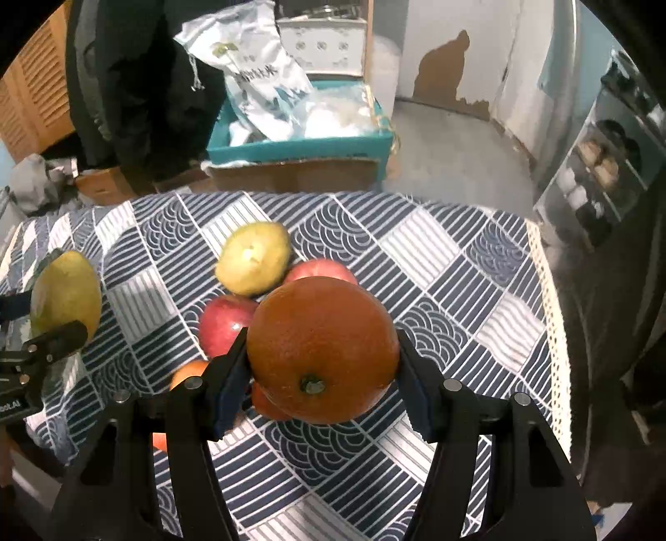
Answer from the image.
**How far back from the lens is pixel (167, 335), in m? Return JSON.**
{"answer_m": 0.228}

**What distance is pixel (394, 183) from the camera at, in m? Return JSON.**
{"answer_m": 0.867}

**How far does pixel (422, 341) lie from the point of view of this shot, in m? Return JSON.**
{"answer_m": 0.232}

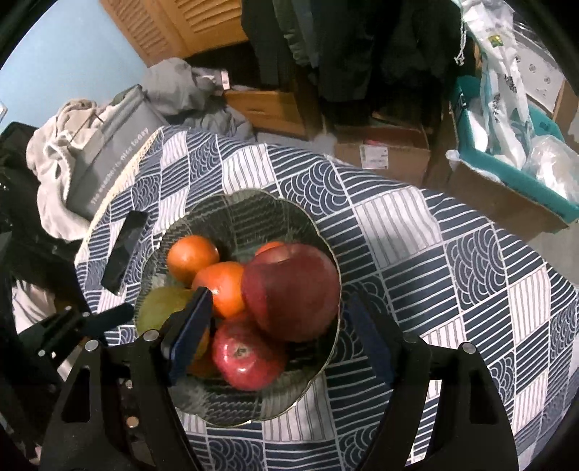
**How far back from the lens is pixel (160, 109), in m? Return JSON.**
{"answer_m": 0.572}

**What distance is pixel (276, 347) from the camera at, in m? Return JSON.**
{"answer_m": 0.159}

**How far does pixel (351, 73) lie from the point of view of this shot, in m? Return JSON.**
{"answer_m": 0.324}

